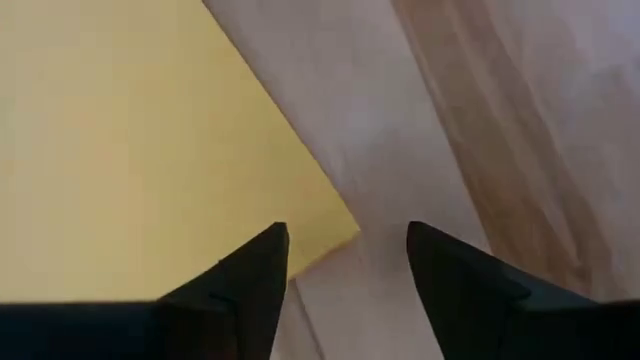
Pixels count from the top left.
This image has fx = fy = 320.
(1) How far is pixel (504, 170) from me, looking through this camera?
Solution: 0.114 m, roughly.
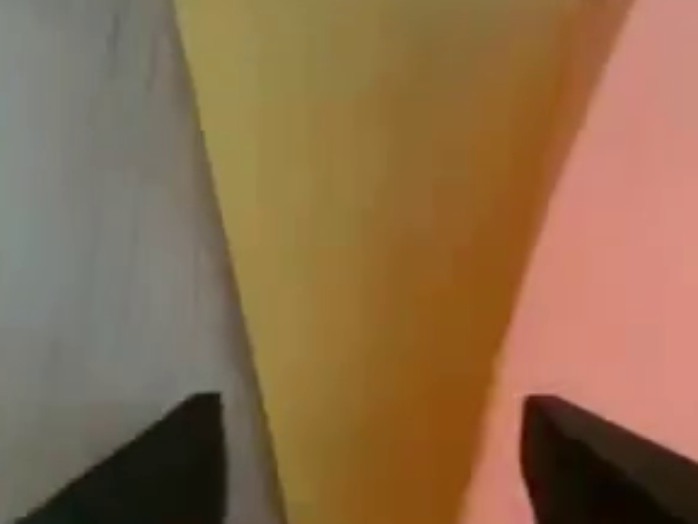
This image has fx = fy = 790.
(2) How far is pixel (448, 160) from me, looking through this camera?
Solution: 0.158 m, roughly.
